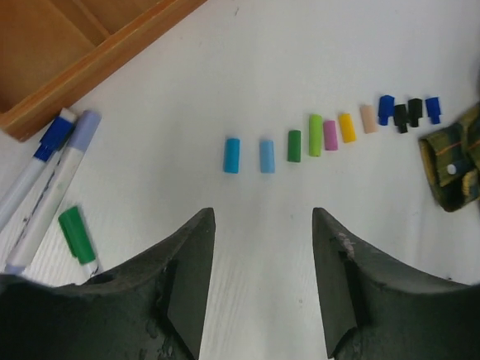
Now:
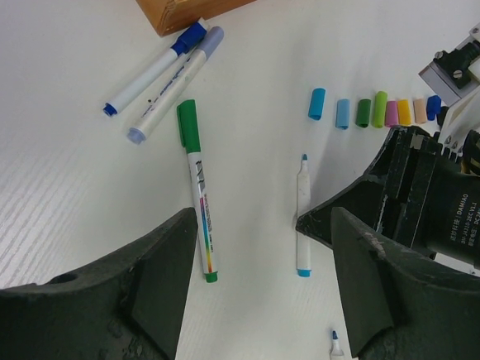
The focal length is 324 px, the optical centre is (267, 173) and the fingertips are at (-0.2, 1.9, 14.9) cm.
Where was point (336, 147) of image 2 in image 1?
[266, 195]
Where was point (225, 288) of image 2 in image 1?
out of view
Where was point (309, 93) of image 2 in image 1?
[221, 147]
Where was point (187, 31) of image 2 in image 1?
[49, 130]
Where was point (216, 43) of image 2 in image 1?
[93, 129]
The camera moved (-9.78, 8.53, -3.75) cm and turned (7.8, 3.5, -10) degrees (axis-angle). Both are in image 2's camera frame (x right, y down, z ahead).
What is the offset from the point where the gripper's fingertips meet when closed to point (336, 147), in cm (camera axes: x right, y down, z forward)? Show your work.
In image 1: (266, 195)
Lens distortion: small
Corrected for the turn = (266, 195) rotated by (-7.8, -3.5, 10) degrees = (238, 238)
Disparity in x = 238 - 336 = -98 px
Pixels from centre = 238 - 267 = -29 px
Depth = (focal length * move right - pixels from centre * move ahead) / disparity = (324 * (-9.78) - (-29) * (-3.75)) / (-98) = (-3168.72 - 108.75) / (-98) = -3277.47 / (-98) = 33.4 cm
Right of the camera = (x - centre x) * depth / focal length = (336 - 267) * 33.4 / 324 = 7.1 cm
Down from the camera = (y - centre y) * depth / focal length = (147 - 173) * 33.4 / 324 = -2.7 cm
From the fingertips = (right, down, depth) - fingertips = (7.1, -2.7, 33.4) - (-0.2, 1.9, 14.9) = (7.3, -4.6, 18.5) cm
If I closed now, would that point be between the fingertips? no
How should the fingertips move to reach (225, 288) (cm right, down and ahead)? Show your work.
In image 1: out of view, so can't triangulate
Estimated depth ≈ 25.4 cm
Right of the camera = (x - centre x) * depth / focal length = (225 - 267) * 25.4 / 324 = -3.3 cm
Down from the camera = (y - centre y) * depth / focal length = (288 - 173) * 25.4 / 324 = 9.0 cm
From the fingertips = (right, down, depth) - fingertips = (-3.3, 9.0, 25.4) - (-0.2, 1.9, 14.9) = (-3.1, 7.1, 10.5) cm
If I closed now, would that point be between the fingertips? no
